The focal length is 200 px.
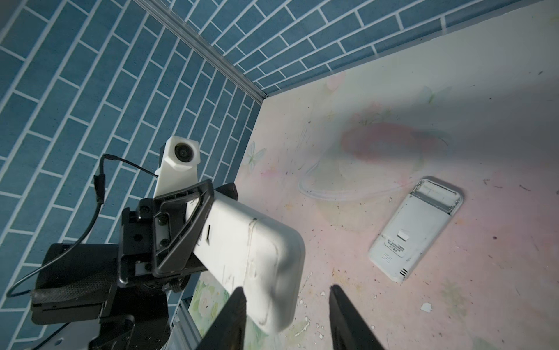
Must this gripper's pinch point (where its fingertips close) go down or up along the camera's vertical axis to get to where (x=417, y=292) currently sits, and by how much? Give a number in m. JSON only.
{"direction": "down", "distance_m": 0.080}

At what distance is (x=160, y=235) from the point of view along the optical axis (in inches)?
6.81

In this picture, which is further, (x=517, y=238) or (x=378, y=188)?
(x=378, y=188)

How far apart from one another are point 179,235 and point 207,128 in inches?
22.77

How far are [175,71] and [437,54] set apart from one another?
64.7 centimetres

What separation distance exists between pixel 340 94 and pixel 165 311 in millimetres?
496

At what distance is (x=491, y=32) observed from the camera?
293 millimetres

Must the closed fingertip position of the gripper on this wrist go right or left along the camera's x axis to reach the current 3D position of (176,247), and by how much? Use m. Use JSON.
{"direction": "left", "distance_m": 0.085}

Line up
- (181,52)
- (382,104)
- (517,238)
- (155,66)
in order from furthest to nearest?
(181,52) → (155,66) → (382,104) → (517,238)

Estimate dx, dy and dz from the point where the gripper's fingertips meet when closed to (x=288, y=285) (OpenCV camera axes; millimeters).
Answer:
(3, -1, 7)

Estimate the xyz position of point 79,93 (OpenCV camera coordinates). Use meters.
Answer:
(-0.480, -0.196, 0.460)

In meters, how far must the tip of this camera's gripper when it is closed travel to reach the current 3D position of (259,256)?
0.023

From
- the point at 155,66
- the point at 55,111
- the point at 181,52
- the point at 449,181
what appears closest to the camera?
the point at 449,181

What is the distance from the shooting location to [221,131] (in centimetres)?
70.4

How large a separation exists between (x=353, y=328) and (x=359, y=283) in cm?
27.0

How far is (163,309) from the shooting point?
0.808 ft

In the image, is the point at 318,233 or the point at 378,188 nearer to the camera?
the point at 378,188

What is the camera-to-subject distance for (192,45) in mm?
602

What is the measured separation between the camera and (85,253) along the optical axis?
7.78 inches

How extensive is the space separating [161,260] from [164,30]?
65.8cm

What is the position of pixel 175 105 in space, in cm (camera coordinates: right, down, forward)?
(-33.0, -21.9, 59.5)

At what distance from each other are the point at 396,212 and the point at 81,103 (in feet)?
2.305

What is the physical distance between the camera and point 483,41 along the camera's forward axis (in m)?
0.297

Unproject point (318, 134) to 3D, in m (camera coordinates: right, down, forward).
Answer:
(0.082, -0.108, 0.472)

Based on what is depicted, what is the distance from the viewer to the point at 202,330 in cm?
53.1

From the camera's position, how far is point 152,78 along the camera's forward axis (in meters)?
0.551
